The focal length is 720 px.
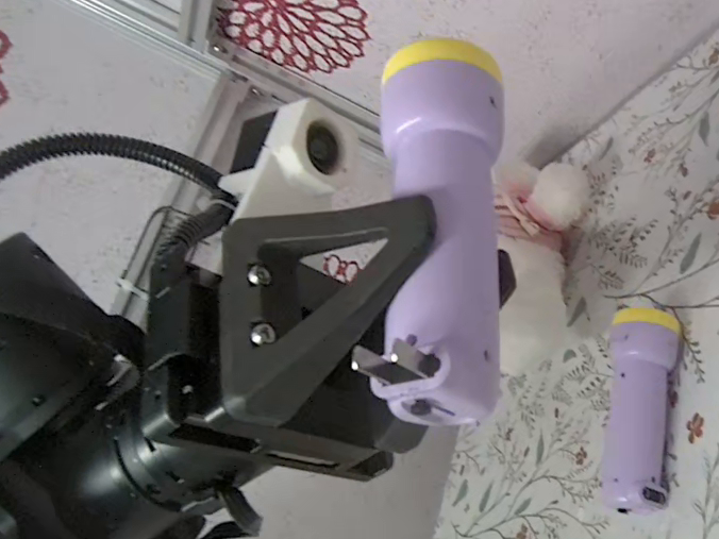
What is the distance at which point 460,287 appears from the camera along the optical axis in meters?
0.206

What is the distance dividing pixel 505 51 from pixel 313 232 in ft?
1.828

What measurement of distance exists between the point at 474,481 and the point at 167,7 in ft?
1.975

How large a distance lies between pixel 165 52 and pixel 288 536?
533 millimetres

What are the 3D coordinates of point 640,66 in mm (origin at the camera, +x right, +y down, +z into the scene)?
(281, -188, 665)

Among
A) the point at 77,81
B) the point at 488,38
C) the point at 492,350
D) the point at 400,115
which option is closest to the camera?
the point at 492,350

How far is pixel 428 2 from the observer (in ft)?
2.323

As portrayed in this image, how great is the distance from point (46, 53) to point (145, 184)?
0.169m

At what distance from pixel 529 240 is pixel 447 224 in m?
0.458

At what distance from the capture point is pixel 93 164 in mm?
839

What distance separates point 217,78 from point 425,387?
0.745m

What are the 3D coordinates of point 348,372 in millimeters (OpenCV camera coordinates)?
(-1, 33, 249)

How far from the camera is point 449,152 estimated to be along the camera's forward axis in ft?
0.741

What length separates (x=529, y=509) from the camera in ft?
1.911

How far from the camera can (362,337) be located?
21.8 centimetres

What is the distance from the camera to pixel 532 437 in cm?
62.1

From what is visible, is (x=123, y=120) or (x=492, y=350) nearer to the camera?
(x=492, y=350)

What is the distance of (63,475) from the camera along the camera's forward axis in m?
0.296

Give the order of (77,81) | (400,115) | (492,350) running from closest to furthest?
1. (492,350)
2. (400,115)
3. (77,81)

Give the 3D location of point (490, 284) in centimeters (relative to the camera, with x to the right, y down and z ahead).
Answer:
(4.2, 0.4, 21.7)

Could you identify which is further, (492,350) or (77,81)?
(77,81)

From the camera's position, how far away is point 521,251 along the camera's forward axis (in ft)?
2.069

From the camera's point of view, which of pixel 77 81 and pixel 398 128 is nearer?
pixel 398 128
